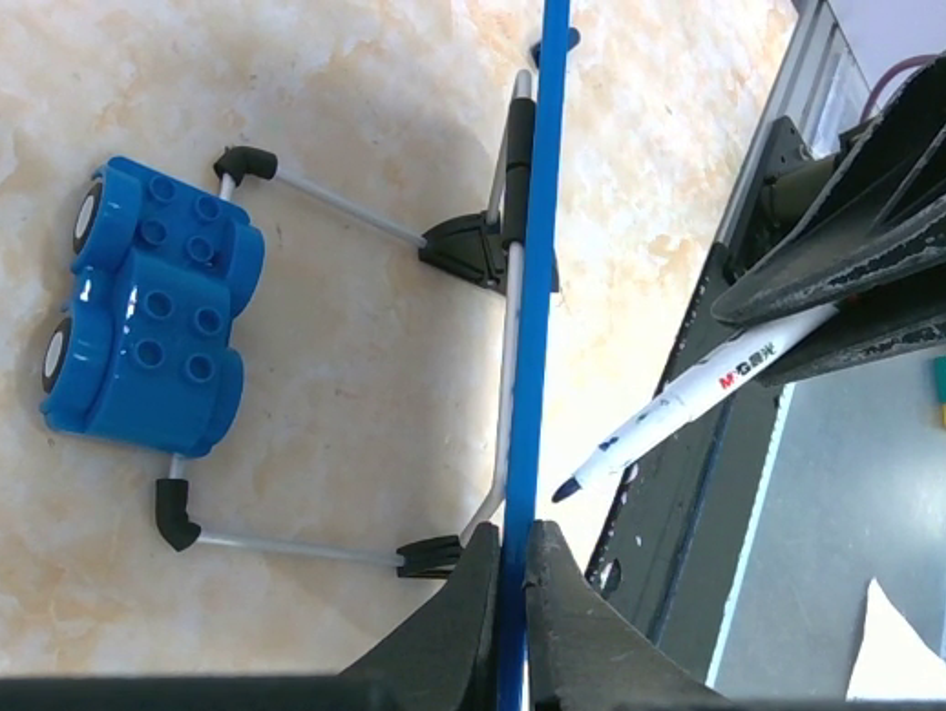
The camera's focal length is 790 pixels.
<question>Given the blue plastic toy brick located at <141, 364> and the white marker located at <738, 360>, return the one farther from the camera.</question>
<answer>The blue plastic toy brick</answer>
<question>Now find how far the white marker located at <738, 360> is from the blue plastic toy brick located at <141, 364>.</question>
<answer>173 mm</answer>
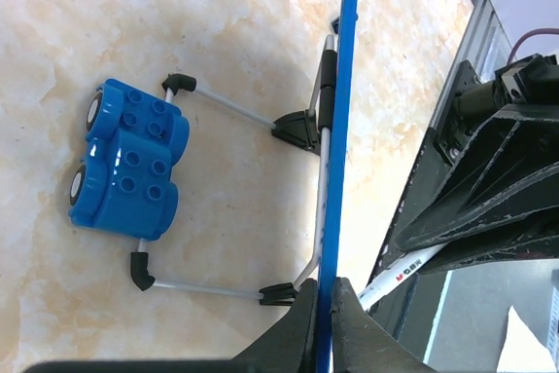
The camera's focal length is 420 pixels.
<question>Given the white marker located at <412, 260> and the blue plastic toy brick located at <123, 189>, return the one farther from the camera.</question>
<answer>The blue plastic toy brick</answer>
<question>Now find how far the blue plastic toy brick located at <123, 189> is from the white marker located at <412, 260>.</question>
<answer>163 mm</answer>
